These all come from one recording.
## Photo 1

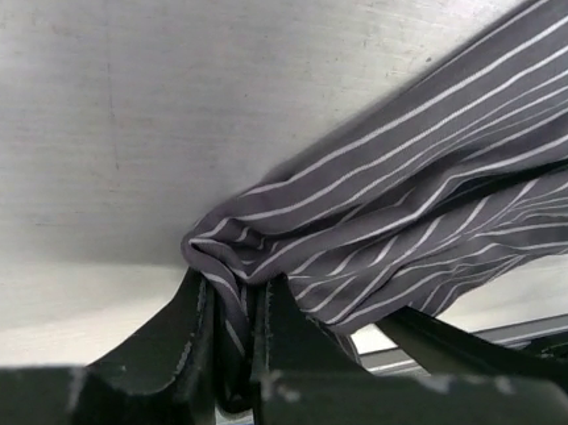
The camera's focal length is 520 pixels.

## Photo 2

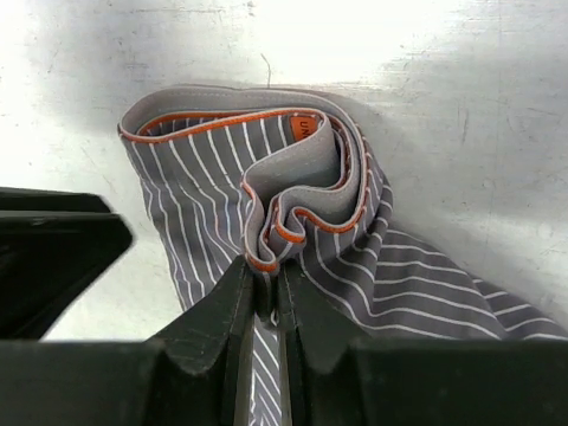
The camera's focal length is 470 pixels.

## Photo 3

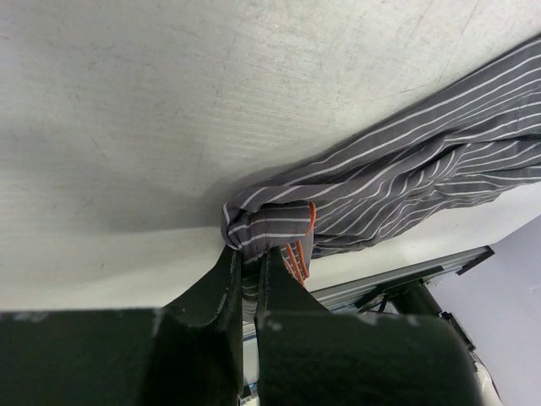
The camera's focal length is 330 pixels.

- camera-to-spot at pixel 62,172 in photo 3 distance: 0.093 meters.
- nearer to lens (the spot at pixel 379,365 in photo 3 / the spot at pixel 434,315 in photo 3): The spot at pixel 379,365 in photo 3.
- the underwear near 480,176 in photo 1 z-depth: 0.151 meters.
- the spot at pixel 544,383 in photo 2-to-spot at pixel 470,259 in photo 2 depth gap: 0.138 meters.
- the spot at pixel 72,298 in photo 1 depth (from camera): 0.142 meters.
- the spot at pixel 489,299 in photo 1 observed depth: 0.286 meters.
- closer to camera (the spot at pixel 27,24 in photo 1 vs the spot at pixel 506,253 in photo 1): The spot at pixel 27,24 in photo 1.
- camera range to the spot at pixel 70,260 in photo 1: 0.127 meters.
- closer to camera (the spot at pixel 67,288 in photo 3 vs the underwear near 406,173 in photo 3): The spot at pixel 67,288 in photo 3.
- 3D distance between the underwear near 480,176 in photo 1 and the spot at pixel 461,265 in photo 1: 0.043 meters.
